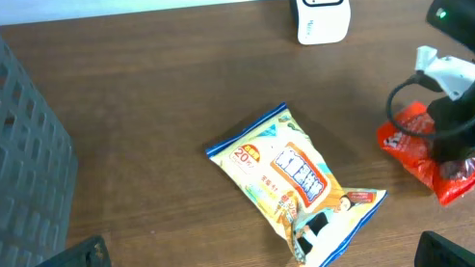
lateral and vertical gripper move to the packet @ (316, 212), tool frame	0.06 m to the right; 0.16 m down
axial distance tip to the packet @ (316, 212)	0.22 m
